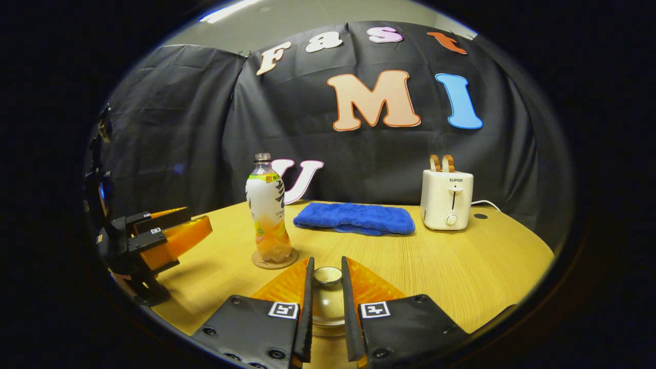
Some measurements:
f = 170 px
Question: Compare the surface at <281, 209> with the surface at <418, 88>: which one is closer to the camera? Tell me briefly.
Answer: The surface at <281, 209>, by the look of it.

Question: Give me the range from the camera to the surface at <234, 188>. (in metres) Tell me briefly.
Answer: About 1.036 m from the camera.

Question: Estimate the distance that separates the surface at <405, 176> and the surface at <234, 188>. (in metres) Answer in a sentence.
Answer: I'd say 1.071 m.

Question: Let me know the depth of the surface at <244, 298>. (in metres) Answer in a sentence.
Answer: The depth is 0.064 m.

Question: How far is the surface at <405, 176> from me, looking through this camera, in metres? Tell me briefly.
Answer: Roughly 0.629 m from the viewpoint.

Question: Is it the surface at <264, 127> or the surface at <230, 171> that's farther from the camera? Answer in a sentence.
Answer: The surface at <230, 171> is deeper.

